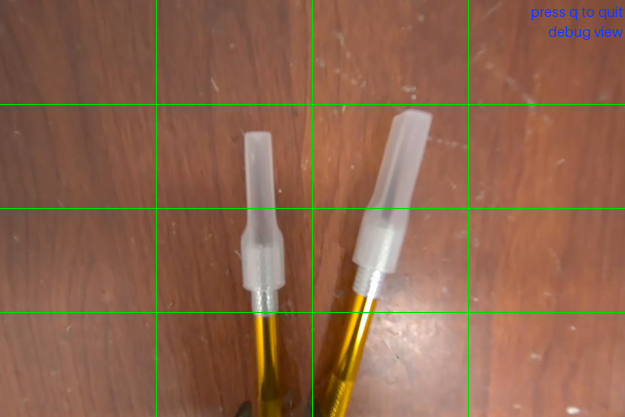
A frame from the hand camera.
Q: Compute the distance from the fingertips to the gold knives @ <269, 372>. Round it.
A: 1cm
